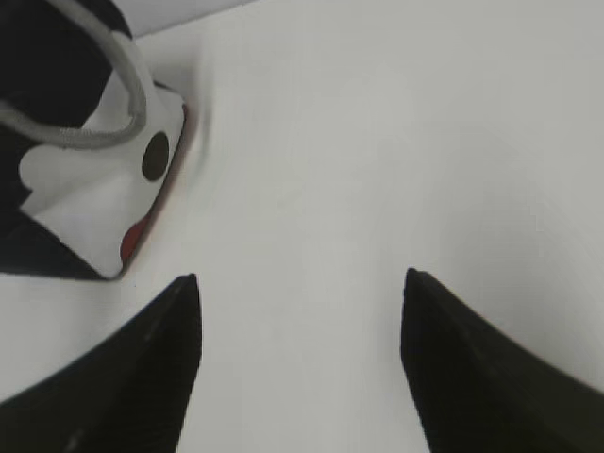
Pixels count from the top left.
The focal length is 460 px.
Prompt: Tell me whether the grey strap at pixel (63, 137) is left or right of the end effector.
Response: left

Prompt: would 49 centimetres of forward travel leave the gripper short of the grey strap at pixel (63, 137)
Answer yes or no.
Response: no

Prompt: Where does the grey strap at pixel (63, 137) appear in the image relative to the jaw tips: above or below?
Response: above

